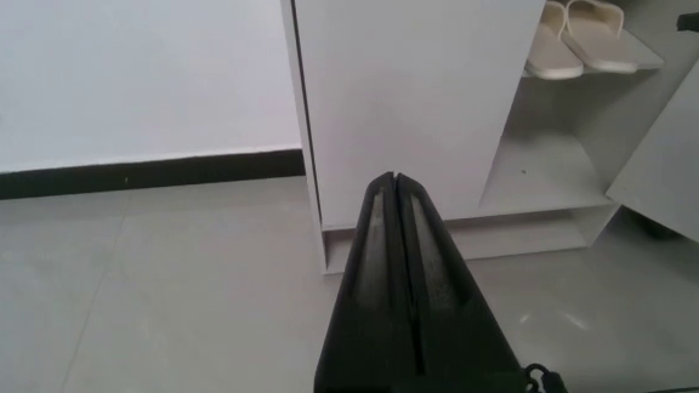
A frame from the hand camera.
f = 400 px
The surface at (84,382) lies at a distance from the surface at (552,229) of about 90.7 cm.
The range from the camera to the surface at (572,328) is 69.9 cm.
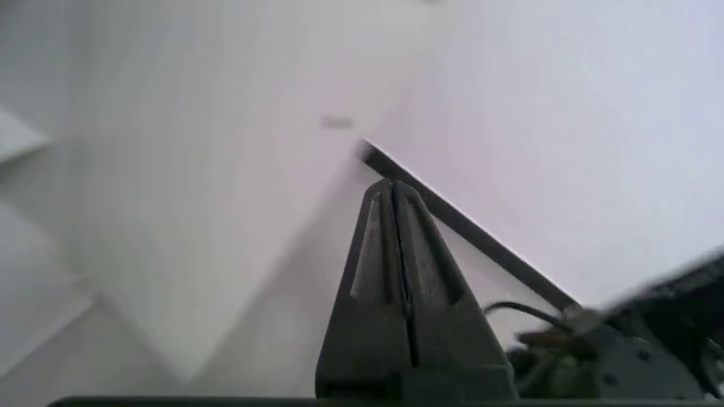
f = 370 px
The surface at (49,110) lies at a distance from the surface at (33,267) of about 19.7 cm.
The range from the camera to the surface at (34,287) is 43.5 cm.
